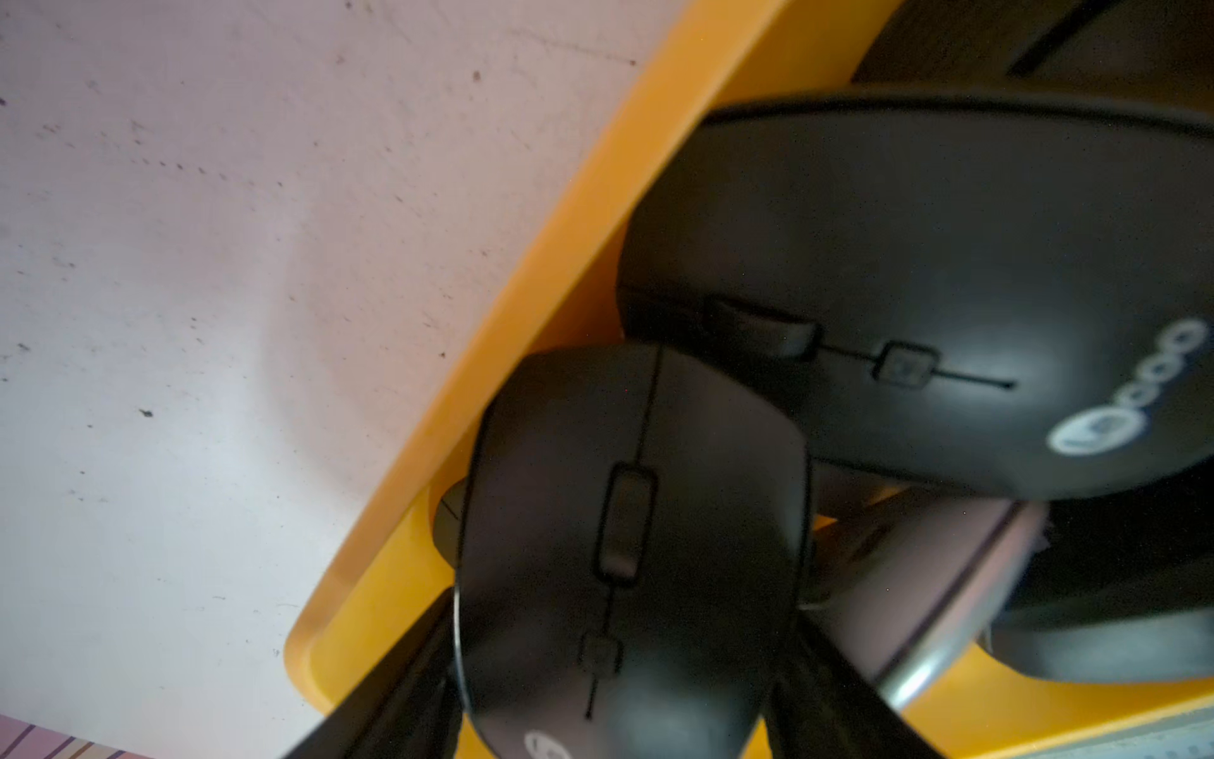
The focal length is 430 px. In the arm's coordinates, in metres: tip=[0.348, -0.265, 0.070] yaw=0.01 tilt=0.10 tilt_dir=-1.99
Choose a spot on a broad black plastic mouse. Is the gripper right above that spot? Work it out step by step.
Broad black plastic mouse: at (634, 528)
Going straight down, the gripper lands at: (609, 613)
Gap right in the image ≈ 0.005 m
Gap up in the image ≈ 0.036 m
Image right, in the arm's axes = (cos(yaw), sin(yaw)) = (cos(0.01), sin(0.01)) = (1.000, 0.010)
Image up, in the arm's axes = (-sin(yaw), cos(yaw)) = (-0.010, 1.000)
Move = gap right × image right + gap up × image up = 0.005 × (1.000, 0.010) + 0.036 × (-0.010, 1.000) = (0.005, 0.036) m
Target = tip + move = (0.348, -0.265) + (0.005, 0.036) = (0.353, -0.229) m
Length of the move = √(0.005² + 0.036²) = 0.036 m
Lined up (within 0.02 m)? 0.036 ≥ 0.02, so no
